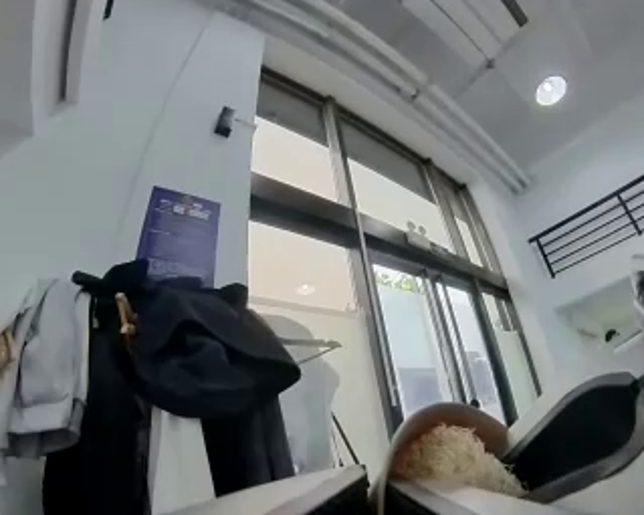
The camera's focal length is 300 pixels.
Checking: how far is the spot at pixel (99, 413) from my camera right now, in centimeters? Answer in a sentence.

From where the picture was taken, the spot at pixel (99, 413) is about 49 centimeters away.

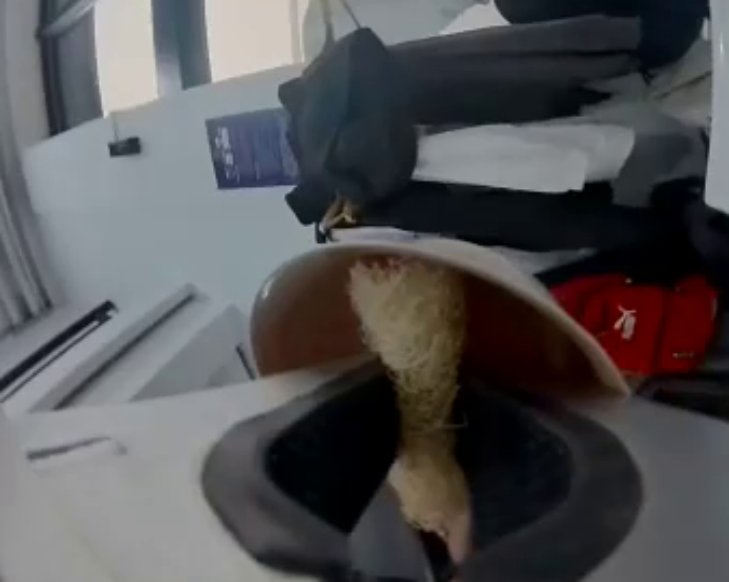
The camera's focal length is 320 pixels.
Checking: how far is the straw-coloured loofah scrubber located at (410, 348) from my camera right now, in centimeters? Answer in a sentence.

From where the picture was taken, the straw-coloured loofah scrubber located at (410, 348) is about 10 centimeters away.

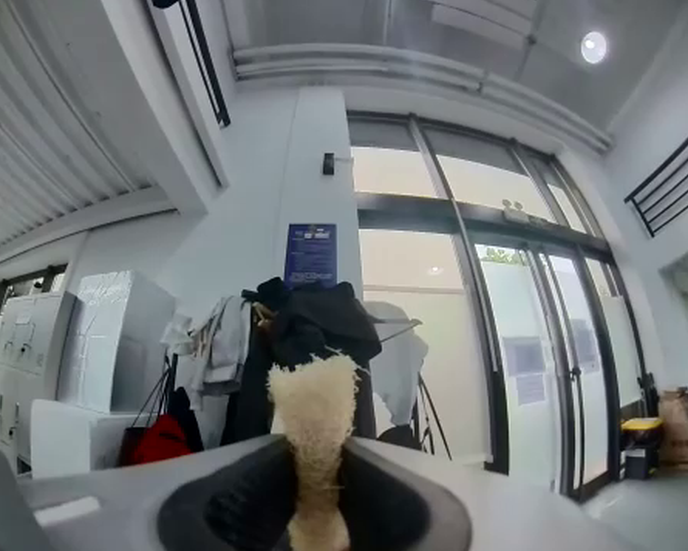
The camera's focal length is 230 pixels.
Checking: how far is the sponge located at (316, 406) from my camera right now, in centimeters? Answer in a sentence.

From where the picture was taken, the sponge located at (316, 406) is about 8 centimeters away.

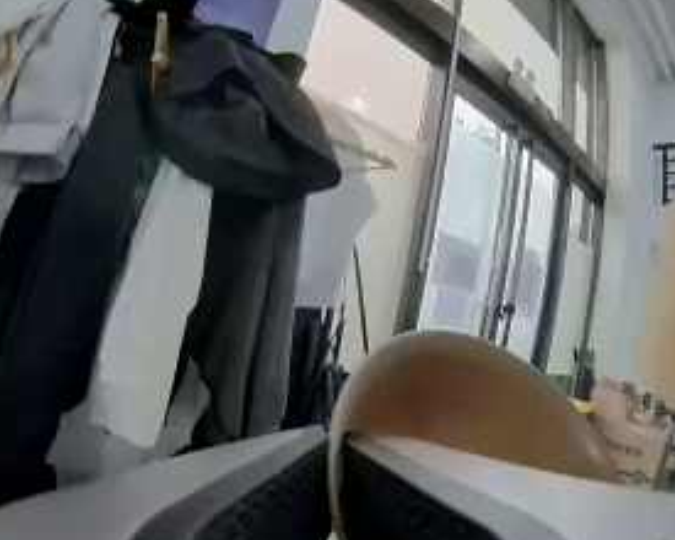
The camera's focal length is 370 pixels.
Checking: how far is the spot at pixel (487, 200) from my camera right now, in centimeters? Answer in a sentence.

From where the picture was taken, the spot at pixel (487, 200) is about 235 centimeters away.

